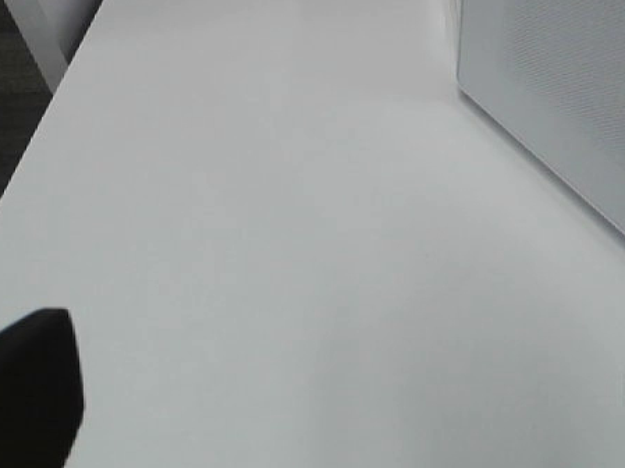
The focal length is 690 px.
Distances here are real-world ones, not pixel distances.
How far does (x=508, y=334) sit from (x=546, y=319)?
0.025 meters

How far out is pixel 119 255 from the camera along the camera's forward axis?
0.484 meters

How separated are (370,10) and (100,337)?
374 mm

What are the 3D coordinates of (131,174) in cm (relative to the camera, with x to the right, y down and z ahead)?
(-13.7, -4.6, 53.2)

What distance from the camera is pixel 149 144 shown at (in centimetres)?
55.0

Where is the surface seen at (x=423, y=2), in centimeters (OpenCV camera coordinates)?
(10.4, -21.6, 62.2)

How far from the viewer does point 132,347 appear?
438mm

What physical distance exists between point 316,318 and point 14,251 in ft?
0.734

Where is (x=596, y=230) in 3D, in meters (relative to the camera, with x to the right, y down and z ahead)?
(0.187, -0.002, 0.444)

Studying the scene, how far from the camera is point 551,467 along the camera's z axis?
36.0 cm

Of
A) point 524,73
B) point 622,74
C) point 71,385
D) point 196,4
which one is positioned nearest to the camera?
point 71,385

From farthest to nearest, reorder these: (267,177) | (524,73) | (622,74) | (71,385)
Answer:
(267,177)
(524,73)
(622,74)
(71,385)

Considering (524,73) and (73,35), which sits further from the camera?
(73,35)

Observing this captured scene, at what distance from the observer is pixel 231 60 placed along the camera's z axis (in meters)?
0.604

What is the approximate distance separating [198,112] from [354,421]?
29.5cm

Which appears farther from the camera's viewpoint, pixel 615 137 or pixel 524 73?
pixel 524 73

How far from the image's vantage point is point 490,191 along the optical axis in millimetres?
476

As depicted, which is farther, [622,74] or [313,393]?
[313,393]

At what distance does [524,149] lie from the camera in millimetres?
497

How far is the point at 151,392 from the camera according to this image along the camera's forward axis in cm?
41.8

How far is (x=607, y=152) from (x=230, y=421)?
0.274 m

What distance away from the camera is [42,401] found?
0.112m

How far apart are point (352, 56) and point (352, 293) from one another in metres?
0.242
